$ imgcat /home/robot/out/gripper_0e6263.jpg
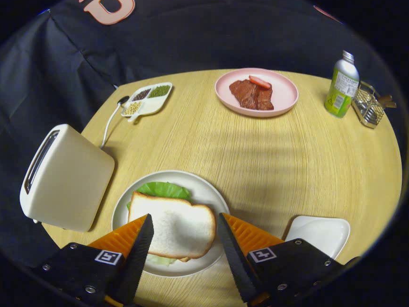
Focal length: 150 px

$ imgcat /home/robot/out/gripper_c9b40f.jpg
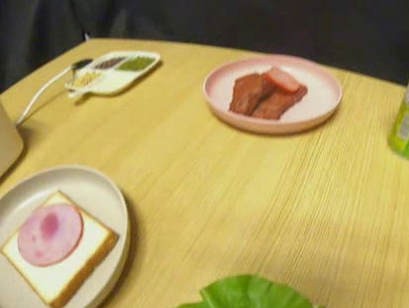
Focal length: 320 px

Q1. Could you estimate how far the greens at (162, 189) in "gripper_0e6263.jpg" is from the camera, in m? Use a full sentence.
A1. The camera is separated from the greens at (162, 189) in "gripper_0e6263.jpg" by 0.231 meters.

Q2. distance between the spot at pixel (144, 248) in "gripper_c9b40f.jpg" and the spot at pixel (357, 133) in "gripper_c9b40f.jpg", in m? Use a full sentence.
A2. The segment joining the spot at pixel (144, 248) in "gripper_c9b40f.jpg" and the spot at pixel (357, 133) in "gripper_c9b40f.jpg" has a length of 0.310 meters.

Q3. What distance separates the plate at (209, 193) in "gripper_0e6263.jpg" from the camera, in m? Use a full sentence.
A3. The photo places the plate at (209, 193) in "gripper_0e6263.jpg" at a depth of 0.227 meters.

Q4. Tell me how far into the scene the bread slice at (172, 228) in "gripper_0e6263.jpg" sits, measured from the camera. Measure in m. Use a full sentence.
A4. Looking through the camera, the bread slice at (172, 228) in "gripper_0e6263.jpg" is about 0.189 meters away.

